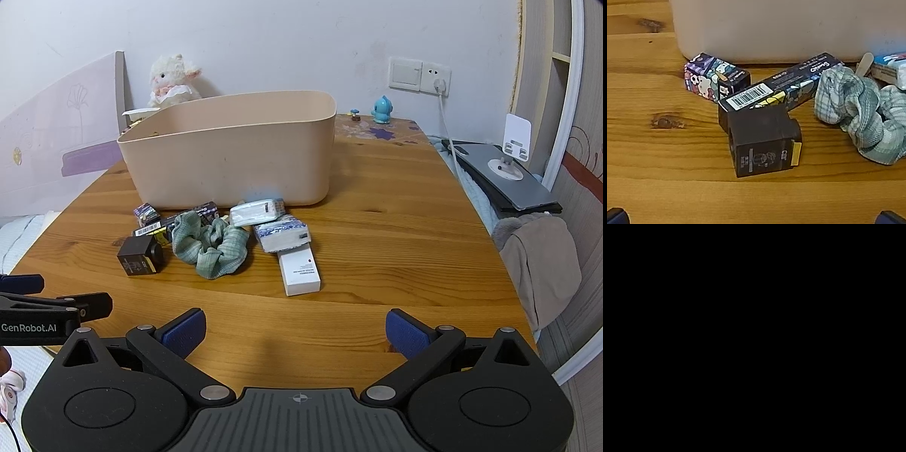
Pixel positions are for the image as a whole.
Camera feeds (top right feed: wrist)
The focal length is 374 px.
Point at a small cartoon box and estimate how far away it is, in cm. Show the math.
Position in the image: (713, 77)
Edge pixels: (707, 99), (723, 60)
Size in pixels = √((723 - 707)² + (99 - 60)²) = 42 px
Physical size ≈ 3.4 cm
Depth = focal length × physical size / size in pixels = 374 × 3.4 / 42 = 30.3 cm
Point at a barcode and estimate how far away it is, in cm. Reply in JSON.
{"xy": [748, 97], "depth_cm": 26.9}
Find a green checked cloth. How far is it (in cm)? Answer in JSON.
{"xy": [872, 112], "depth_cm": 22.5}
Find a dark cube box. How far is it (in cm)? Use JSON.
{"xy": [763, 141], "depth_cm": 22.8}
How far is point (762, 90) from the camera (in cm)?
27.5
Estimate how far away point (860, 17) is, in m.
0.29
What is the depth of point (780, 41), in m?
0.31
